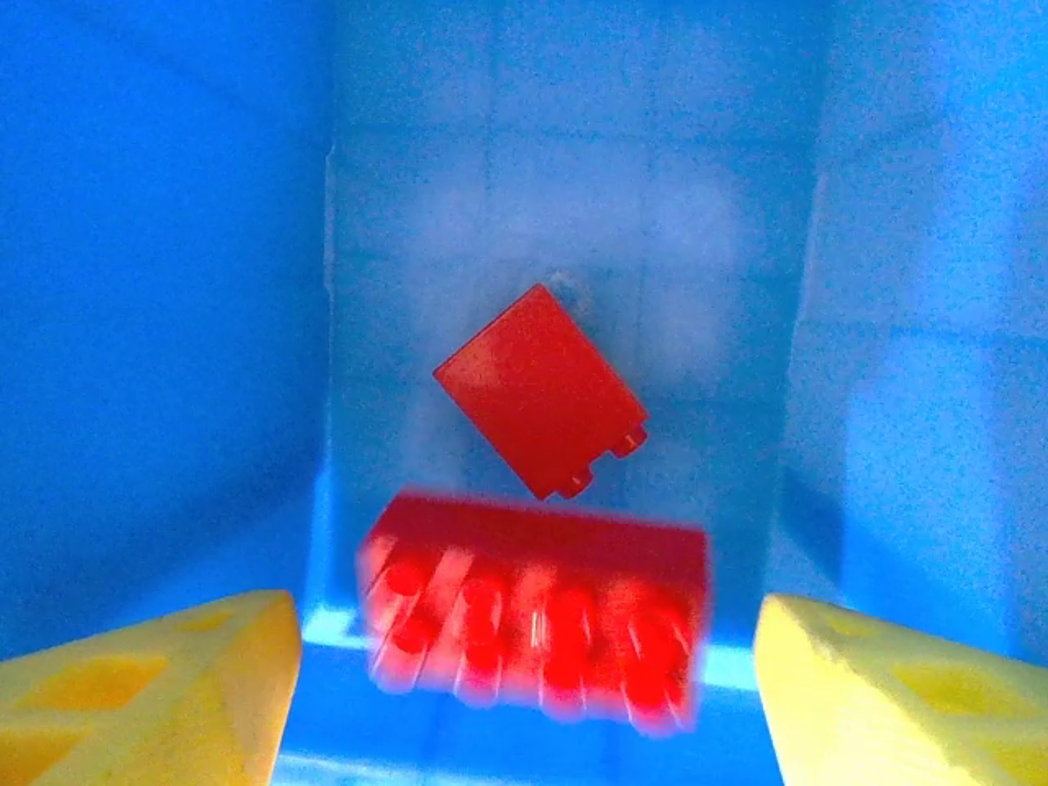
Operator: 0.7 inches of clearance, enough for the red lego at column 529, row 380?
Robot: No.
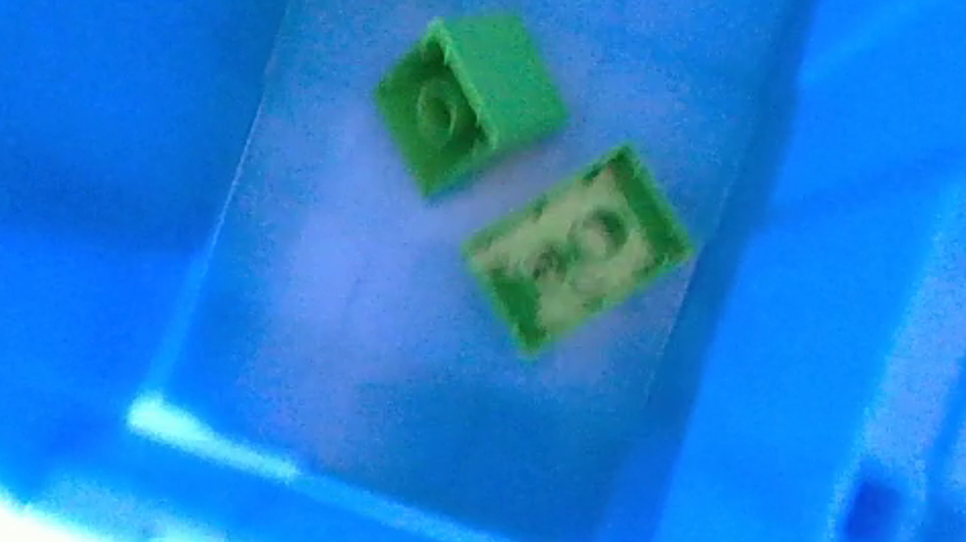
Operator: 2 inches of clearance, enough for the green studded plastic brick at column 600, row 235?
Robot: Yes.
